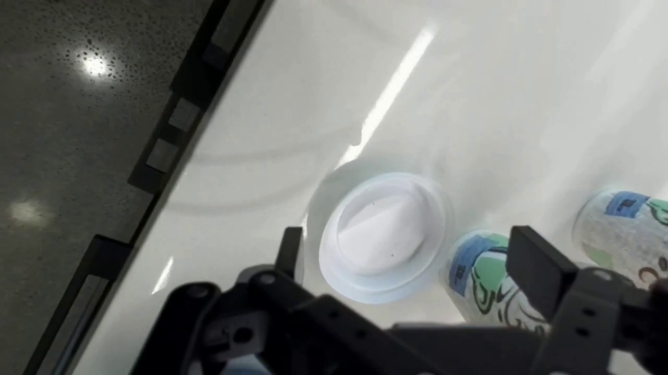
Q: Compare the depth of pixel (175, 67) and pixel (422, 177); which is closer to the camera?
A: Pixel (422, 177) is the nearer one.
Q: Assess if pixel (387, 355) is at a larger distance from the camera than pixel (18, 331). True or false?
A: false
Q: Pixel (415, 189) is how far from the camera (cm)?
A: Roughly 25.9 cm.
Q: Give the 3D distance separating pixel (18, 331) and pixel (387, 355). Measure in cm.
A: approx 142.8 cm
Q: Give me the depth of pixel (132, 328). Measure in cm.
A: I'd say 23.9 cm.
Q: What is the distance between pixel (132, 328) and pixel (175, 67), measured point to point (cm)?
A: My estimate is 86.7 cm.
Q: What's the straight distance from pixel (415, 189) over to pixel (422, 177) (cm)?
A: Around 0.9 cm, point to point.
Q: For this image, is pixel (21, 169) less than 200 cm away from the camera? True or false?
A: true
